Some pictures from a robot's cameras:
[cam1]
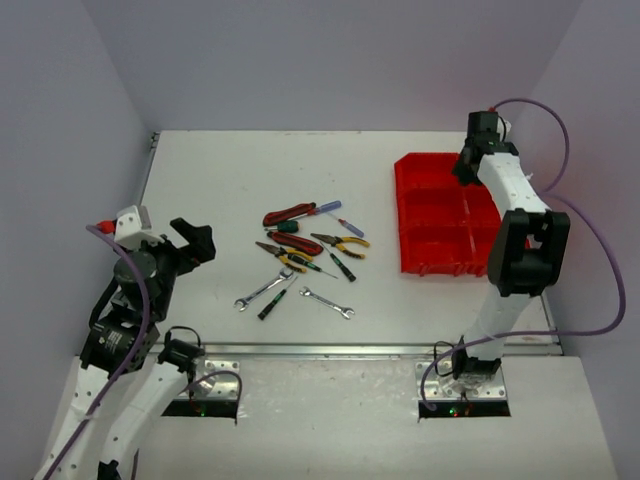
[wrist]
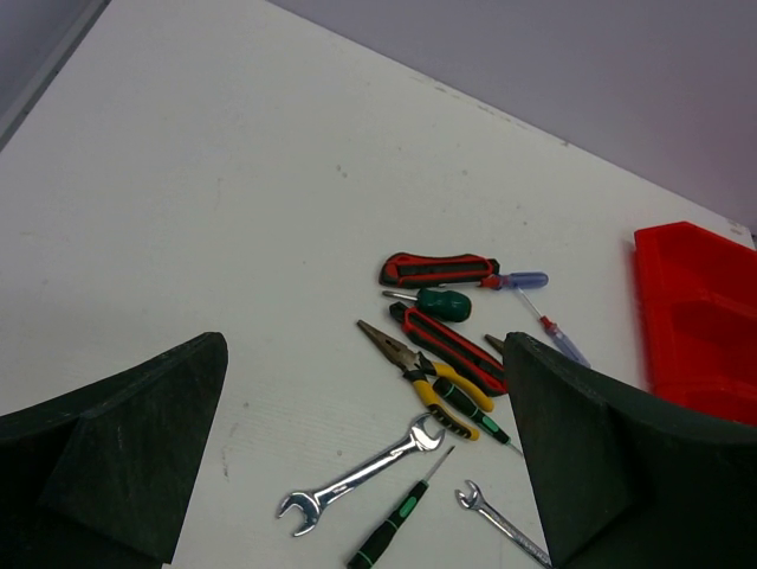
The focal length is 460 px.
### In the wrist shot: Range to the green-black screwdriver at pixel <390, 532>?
Around 15.2 inches.

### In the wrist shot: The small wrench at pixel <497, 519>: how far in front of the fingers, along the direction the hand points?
About 1.0 inches.

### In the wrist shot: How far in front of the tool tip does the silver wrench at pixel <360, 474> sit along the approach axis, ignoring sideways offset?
Roughly 1.9 inches.

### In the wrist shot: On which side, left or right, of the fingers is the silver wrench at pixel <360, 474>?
For the silver wrench at pixel <360, 474>, it's left.

